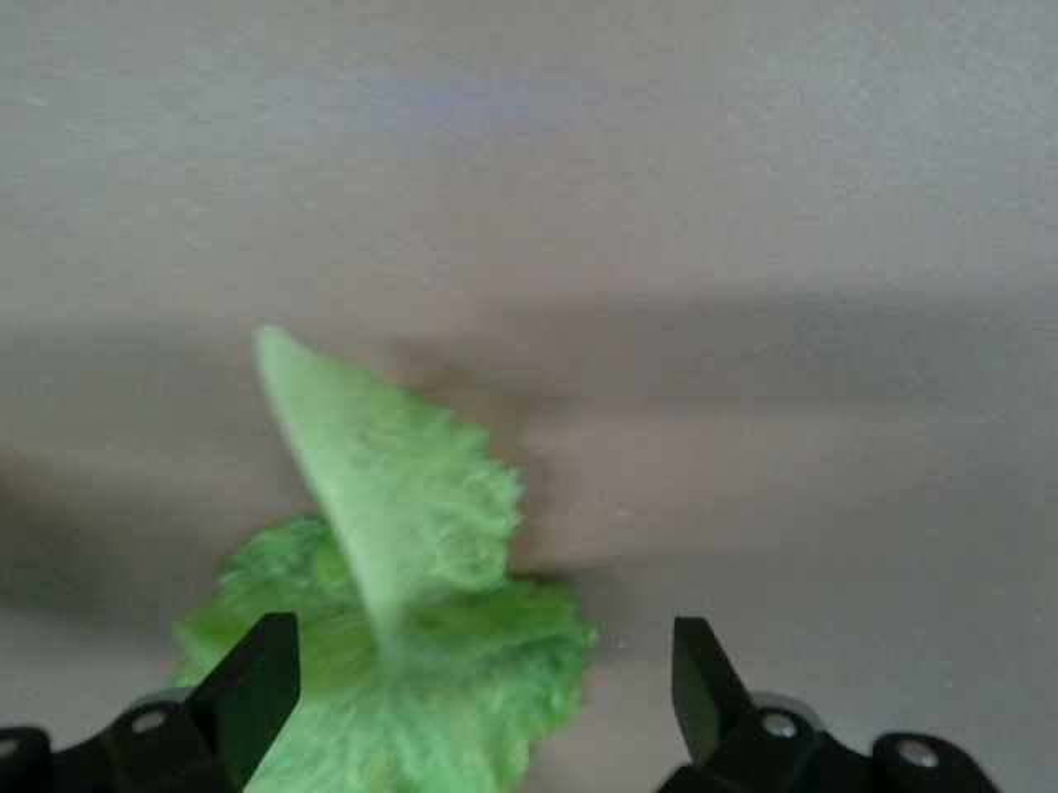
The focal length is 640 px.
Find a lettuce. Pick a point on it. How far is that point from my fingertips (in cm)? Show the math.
Where the fingertips would meet: at (491, 631), depth: about 16.4 cm
Lettuce: at (442, 661), depth: about 16.3 cm
Forward = object depth - fingertip depth = 16.3 - 16.4 = -0.1 cm
Right of the fingertips: about -1.2 cm
Down from the fingertips: about 0.7 cm
Total distance = sqrt(forward^2 + right^2 + down^2) = sqrt((-0.1)^2 + (-1.2)^2 + 0.7^2) = 1.4 cm
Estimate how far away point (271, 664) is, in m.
0.135
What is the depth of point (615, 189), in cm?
15.9
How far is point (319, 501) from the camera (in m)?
0.179
